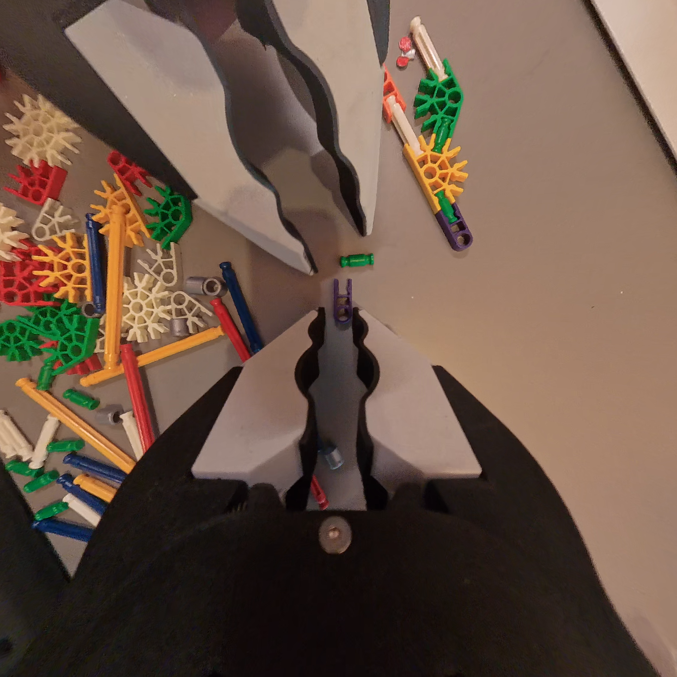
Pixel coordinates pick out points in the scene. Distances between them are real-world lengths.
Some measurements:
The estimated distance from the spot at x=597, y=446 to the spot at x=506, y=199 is 0.143 m.
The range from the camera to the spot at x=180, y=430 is 0.072 m.
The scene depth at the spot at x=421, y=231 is 0.153 m.
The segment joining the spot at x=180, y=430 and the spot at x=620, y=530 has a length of 0.230 m.
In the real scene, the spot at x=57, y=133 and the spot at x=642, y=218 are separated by 0.311 m, point to point.
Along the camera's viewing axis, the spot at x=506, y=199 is 0.150 m out.
